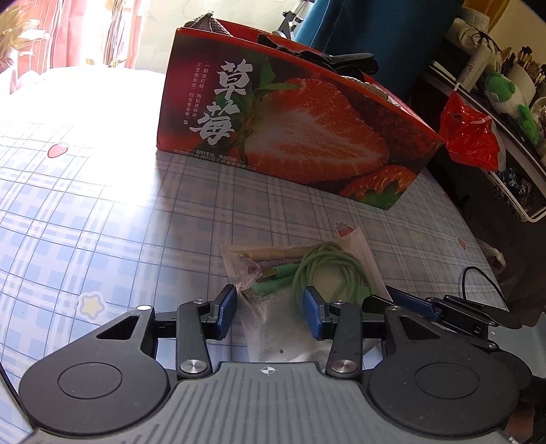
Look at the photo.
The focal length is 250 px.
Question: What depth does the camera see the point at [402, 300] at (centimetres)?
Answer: approx. 19.6cm

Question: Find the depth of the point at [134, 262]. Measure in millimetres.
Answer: approx. 158mm

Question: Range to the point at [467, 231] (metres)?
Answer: approx. 0.425m

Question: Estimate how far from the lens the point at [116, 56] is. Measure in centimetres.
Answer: approx. 57.8cm

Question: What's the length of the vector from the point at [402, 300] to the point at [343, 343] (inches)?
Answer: approx. 6.2in

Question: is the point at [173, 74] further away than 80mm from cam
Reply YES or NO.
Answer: YES

